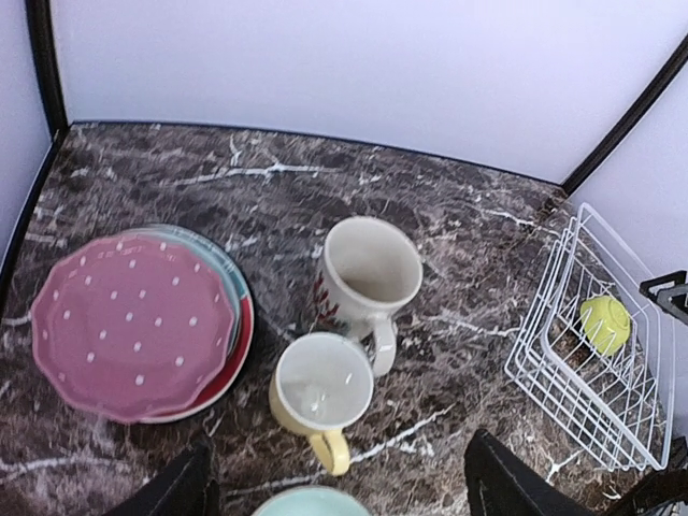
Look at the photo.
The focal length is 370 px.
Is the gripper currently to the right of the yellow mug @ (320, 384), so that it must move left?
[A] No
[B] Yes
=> [B]
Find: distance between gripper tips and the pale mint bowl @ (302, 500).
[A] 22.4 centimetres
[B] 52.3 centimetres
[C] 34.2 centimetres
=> [A]
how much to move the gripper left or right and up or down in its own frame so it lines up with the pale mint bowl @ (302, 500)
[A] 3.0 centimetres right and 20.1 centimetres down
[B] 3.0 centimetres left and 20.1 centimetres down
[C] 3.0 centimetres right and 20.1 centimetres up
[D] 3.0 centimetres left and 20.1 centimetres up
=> [B]
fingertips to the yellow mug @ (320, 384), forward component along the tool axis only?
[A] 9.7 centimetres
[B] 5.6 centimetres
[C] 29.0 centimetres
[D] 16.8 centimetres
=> [D]
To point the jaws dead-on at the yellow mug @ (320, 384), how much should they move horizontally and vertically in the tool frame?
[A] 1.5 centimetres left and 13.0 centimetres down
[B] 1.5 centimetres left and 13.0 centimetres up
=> [A]
